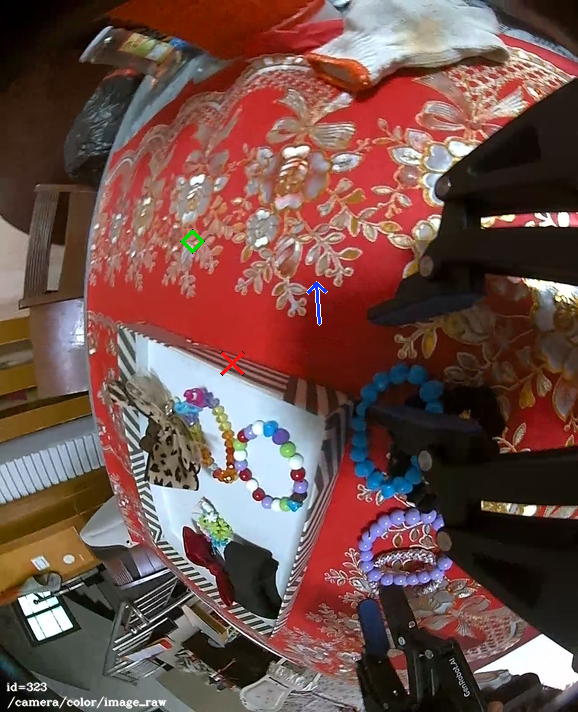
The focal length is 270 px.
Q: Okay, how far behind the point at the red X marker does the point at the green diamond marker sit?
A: ~0.04 meters
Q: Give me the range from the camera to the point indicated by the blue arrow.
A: ~0.14 meters
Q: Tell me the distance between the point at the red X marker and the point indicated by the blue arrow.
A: ~0.07 meters
